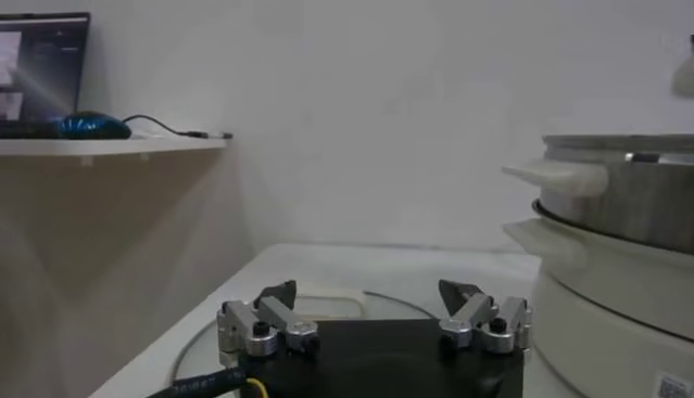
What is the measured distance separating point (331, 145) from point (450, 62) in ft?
0.852

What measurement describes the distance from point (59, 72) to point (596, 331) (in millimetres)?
954

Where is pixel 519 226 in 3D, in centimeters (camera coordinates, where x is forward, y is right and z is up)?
(33.7, 16.4, -2.6)

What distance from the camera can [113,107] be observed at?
735 millimetres

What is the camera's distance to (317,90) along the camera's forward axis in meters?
0.670

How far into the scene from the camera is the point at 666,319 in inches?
8.98

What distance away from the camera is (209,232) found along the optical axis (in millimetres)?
750

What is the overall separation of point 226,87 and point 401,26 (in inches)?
13.69

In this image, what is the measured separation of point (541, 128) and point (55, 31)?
956mm

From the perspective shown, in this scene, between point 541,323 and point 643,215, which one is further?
point 541,323

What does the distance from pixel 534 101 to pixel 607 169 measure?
42.5 centimetres

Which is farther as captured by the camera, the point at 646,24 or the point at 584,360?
the point at 646,24

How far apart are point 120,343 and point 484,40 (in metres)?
1.009

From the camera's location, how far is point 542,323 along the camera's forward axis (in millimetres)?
332

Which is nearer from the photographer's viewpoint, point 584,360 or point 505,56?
point 584,360

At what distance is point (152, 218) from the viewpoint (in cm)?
75.9

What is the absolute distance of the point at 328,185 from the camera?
701 millimetres

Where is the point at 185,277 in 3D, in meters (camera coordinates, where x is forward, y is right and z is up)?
(0.775, -0.353, -0.170)

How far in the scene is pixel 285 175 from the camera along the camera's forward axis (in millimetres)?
710

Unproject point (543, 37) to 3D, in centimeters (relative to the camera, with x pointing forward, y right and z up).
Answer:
(59.7, 33.2, 27.3)

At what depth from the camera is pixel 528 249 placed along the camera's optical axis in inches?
11.73

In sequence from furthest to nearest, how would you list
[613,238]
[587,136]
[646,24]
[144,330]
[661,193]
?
[144,330] → [646,24] → [587,136] → [613,238] → [661,193]

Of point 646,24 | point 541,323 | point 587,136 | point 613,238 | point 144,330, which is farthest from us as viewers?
point 144,330
